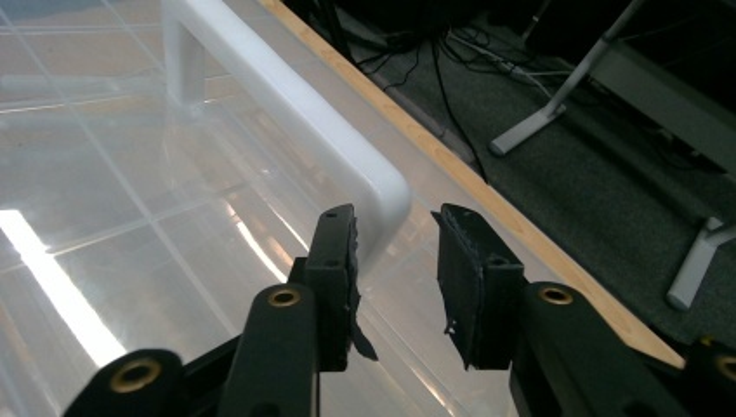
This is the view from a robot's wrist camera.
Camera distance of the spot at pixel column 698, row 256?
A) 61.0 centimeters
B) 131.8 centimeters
B
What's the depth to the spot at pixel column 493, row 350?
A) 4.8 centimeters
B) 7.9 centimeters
B
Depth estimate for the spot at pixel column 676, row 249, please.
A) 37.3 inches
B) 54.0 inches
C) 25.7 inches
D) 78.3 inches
B
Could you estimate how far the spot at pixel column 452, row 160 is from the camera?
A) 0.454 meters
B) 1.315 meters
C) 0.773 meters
A
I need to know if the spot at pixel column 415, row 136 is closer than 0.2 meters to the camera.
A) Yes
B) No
B
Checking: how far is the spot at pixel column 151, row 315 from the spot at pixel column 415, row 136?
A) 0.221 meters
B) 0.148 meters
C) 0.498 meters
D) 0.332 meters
D
